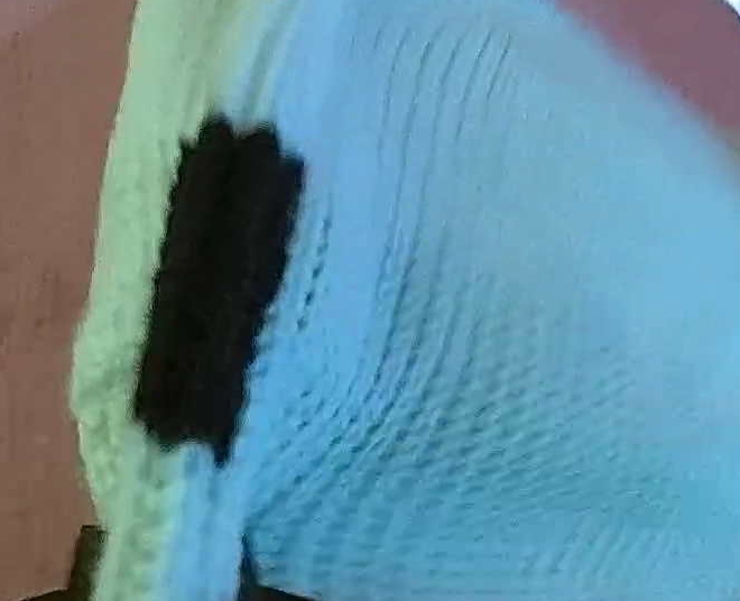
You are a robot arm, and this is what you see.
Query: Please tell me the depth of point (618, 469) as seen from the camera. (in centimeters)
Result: I'd estimate 17.7 cm.
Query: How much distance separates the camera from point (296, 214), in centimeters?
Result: Maybe 12.3 cm.
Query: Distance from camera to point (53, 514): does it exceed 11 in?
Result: no
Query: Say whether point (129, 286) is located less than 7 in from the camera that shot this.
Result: yes
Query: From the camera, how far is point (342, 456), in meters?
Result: The depth is 0.134 m.
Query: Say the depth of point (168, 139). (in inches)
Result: 4.5 in or so.
